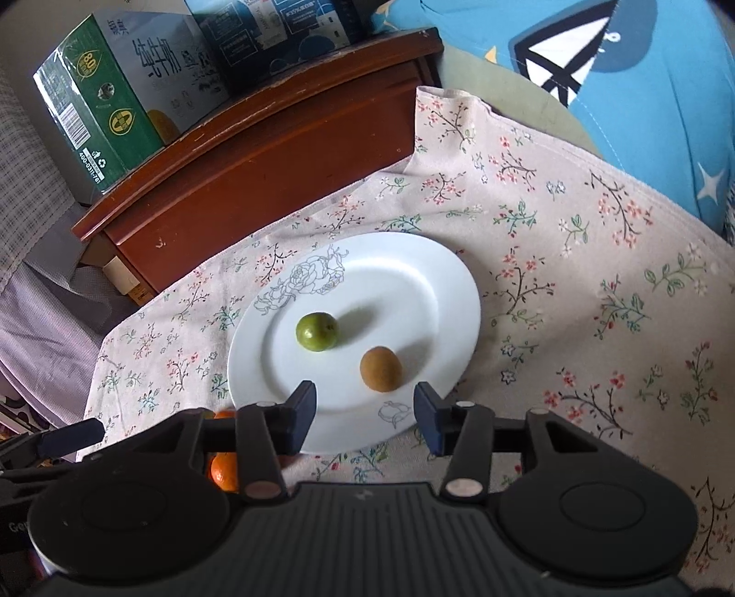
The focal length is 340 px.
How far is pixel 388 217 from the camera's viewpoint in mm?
339

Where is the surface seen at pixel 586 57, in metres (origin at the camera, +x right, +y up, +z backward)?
(0.124, 0.140, -0.119)

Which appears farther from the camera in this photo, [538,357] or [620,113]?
[538,357]

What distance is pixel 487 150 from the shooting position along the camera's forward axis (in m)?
0.277

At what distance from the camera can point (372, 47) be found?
10.50 inches

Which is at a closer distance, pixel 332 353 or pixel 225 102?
pixel 332 353

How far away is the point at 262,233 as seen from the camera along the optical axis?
39.2 centimetres

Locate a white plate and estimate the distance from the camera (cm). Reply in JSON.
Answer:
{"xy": [413, 275], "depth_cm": 26.9}

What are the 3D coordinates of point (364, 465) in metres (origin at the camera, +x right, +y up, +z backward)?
(0.001, -0.093, -0.188)

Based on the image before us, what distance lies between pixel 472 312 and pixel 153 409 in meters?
0.307

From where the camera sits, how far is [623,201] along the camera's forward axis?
0.502ft

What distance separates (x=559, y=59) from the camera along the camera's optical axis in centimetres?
14.0

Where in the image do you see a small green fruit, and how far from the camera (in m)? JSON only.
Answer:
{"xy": [317, 331], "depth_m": 0.241}

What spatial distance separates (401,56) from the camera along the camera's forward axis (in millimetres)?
278

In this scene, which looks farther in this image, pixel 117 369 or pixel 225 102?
pixel 225 102

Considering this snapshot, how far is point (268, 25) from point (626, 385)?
61.9 cm

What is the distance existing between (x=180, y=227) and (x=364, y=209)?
0.729 feet

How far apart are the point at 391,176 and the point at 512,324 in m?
0.229

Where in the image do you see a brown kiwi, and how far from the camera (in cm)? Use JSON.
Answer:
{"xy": [381, 368], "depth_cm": 20.1}

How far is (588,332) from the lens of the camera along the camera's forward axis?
0.184 m
